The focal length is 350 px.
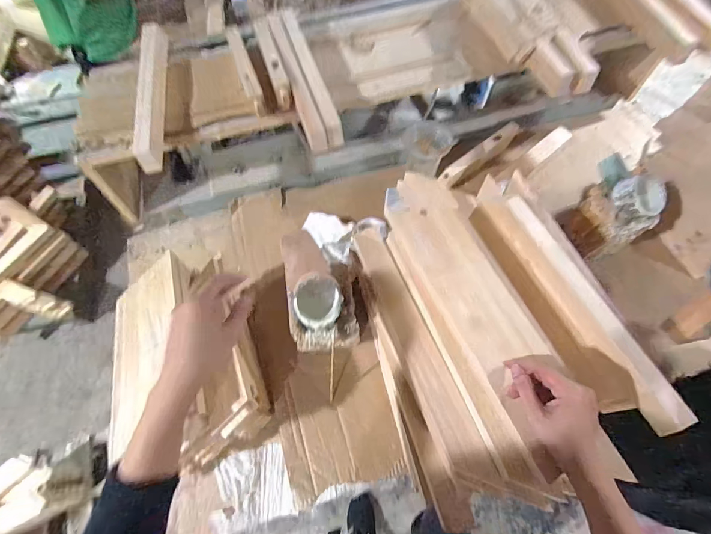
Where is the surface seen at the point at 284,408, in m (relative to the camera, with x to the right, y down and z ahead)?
(-0.139, 0.276, 0.691)

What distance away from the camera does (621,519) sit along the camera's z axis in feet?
1.18

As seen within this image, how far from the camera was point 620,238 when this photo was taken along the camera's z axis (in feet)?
2.45

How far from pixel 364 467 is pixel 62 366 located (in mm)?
1377

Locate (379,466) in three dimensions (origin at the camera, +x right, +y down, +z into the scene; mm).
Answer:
(46, 375, 667)

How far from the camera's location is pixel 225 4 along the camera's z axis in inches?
43.36

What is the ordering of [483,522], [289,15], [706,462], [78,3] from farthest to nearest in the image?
[483,522] > [78,3] > [289,15] > [706,462]

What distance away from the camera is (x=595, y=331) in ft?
1.74

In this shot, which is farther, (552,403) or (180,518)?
(180,518)

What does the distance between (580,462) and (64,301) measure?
1.62m

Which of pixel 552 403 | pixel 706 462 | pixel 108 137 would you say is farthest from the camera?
pixel 108 137

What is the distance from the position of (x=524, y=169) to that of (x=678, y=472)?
2.350 ft

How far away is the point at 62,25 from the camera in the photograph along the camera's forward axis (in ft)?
3.12

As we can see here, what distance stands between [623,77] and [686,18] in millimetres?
237

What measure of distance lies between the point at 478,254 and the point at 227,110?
584mm

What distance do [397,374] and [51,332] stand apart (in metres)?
1.47

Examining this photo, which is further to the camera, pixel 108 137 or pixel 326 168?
pixel 326 168

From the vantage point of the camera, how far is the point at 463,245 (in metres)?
0.57

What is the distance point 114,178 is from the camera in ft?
2.57

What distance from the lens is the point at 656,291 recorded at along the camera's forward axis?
776 millimetres

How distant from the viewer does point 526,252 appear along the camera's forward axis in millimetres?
608

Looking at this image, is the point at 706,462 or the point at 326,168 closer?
the point at 706,462

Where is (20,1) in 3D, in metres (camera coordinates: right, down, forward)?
(-1.635, -1.292, 1.728)
